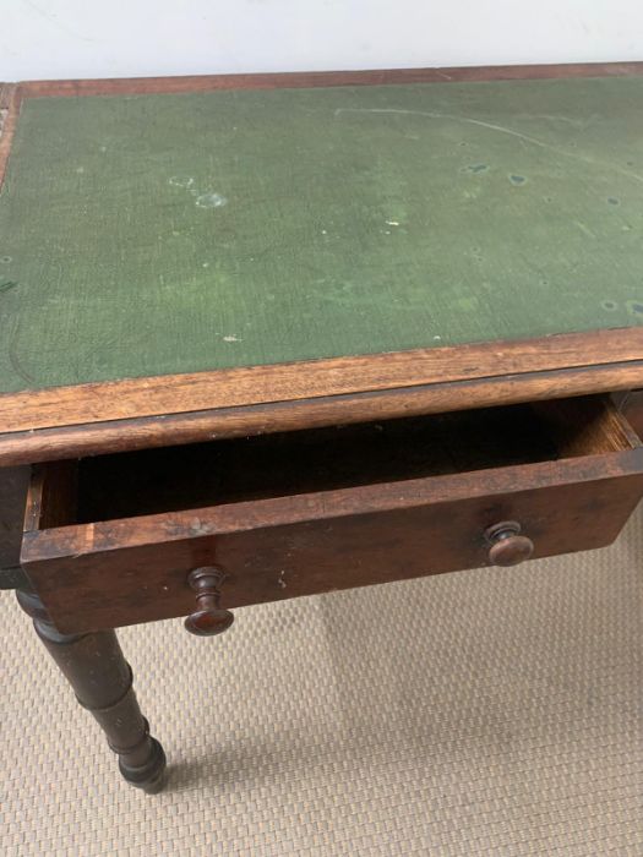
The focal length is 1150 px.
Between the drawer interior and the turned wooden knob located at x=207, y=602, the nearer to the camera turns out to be the turned wooden knob.
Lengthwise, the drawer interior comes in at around 0.531 m.
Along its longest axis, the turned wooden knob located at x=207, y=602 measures 0.055 m.
